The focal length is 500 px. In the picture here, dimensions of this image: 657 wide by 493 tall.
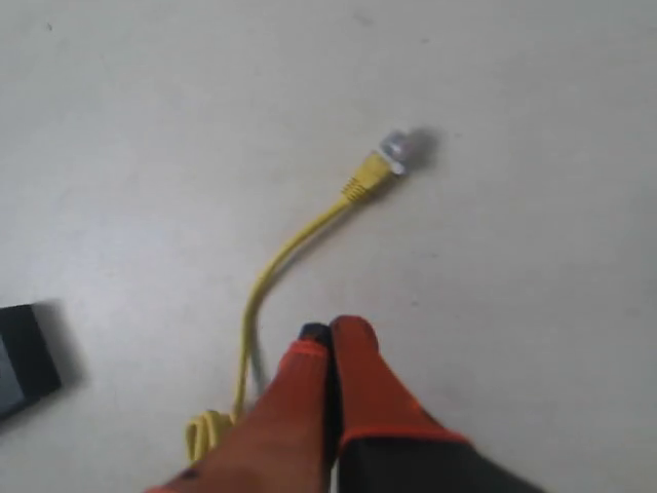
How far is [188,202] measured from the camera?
0.266 m

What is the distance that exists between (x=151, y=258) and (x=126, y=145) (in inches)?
2.51

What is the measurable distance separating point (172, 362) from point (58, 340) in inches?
2.99

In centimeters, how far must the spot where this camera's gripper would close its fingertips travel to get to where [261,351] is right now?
13.8

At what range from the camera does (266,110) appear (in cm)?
25.2

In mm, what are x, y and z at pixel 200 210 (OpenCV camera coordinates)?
(-66, -8, 263)

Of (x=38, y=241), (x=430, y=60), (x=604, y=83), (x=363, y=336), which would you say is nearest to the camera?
(x=363, y=336)

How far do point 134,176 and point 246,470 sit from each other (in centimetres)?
24.0

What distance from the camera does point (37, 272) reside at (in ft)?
0.971

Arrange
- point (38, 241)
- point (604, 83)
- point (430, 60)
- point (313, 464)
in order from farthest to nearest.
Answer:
point (38, 241) > point (430, 60) > point (604, 83) > point (313, 464)

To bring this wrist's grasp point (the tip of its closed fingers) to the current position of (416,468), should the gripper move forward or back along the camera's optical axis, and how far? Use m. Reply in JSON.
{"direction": "back", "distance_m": 0.058}

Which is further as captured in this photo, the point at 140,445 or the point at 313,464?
the point at 140,445

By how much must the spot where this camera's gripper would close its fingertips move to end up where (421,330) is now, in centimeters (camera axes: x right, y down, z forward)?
(4.1, 1.3, 10.7)

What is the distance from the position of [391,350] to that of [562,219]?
0.092 m

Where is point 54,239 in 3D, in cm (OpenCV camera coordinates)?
(-15.6, 0.8, 29.3)

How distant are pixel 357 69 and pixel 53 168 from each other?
0.185 meters

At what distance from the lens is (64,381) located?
0.288 meters

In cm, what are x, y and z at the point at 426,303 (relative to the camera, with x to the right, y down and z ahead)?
(4.4, 3.5, 22.6)

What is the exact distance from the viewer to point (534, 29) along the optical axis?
0.703ft

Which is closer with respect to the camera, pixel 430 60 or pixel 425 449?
pixel 425 449

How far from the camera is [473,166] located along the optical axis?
0.221 metres

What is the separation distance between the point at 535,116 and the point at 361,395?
0.170m

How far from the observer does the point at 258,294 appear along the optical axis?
25.2cm

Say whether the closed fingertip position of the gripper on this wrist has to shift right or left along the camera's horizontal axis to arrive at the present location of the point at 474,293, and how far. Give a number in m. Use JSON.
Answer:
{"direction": "right", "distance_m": 0.062}

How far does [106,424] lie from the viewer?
0.278 metres

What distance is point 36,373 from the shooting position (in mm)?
279
